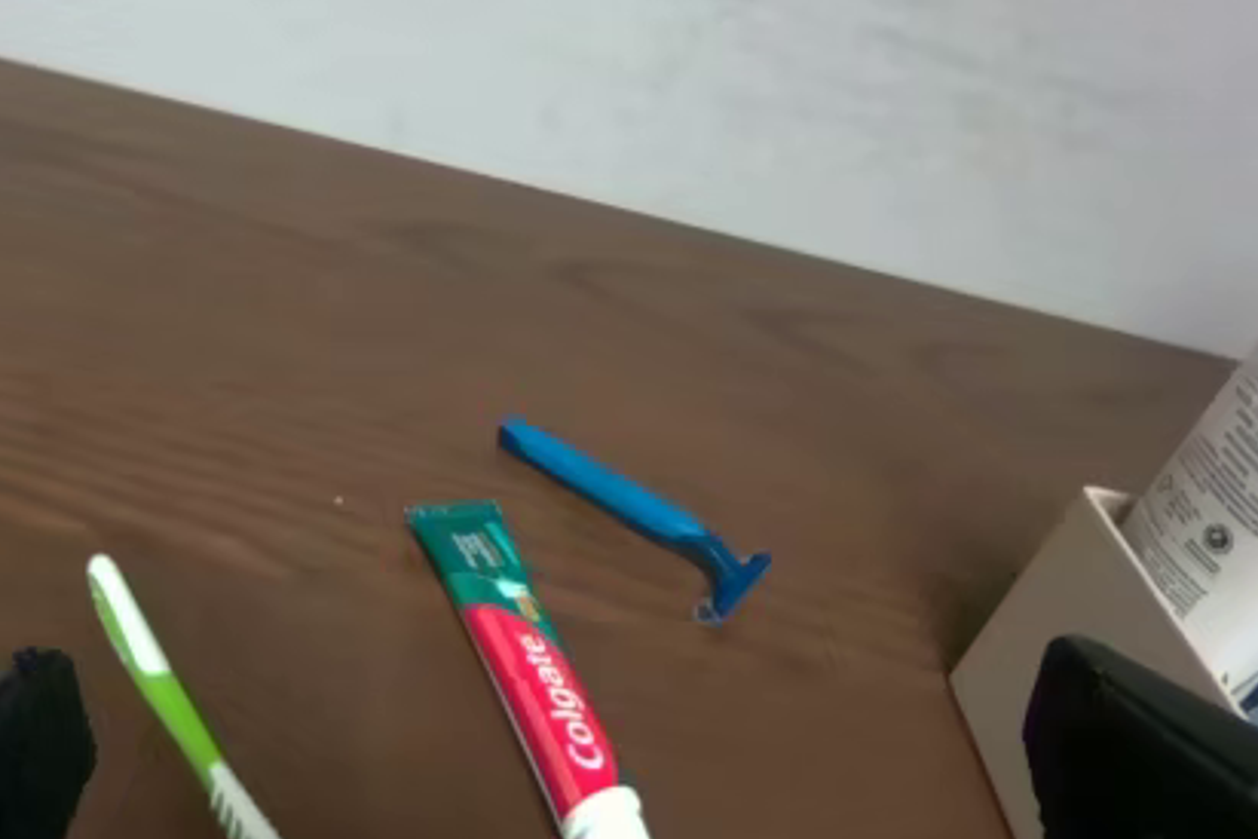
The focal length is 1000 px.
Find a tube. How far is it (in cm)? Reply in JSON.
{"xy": [460, 528], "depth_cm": 33.4}
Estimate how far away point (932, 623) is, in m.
0.372
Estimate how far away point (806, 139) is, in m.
0.593
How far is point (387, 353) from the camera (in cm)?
43.0
